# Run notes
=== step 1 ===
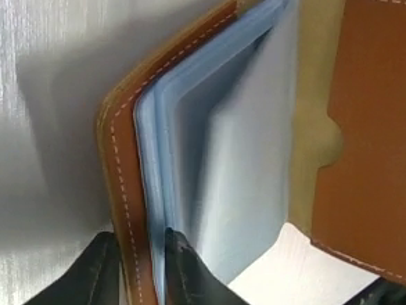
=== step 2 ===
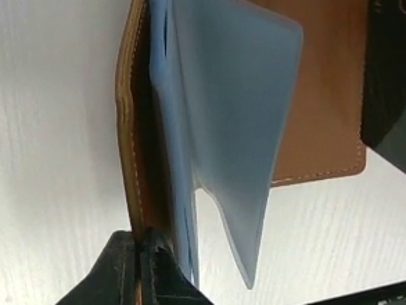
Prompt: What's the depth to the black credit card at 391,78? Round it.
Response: 8 inches.

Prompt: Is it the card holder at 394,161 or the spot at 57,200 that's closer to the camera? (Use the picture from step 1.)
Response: The spot at 57,200.

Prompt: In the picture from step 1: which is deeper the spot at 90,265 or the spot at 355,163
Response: The spot at 355,163.

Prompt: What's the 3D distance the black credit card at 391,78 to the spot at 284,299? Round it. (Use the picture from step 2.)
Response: 6 inches.

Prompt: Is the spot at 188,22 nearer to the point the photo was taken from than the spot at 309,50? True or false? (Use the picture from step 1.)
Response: True.

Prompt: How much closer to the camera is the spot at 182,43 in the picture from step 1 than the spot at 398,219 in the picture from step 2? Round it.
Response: 7 inches.

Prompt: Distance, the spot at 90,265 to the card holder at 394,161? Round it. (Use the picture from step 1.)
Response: 4 inches.

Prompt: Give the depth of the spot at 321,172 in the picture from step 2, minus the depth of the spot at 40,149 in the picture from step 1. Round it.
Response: 4 inches.

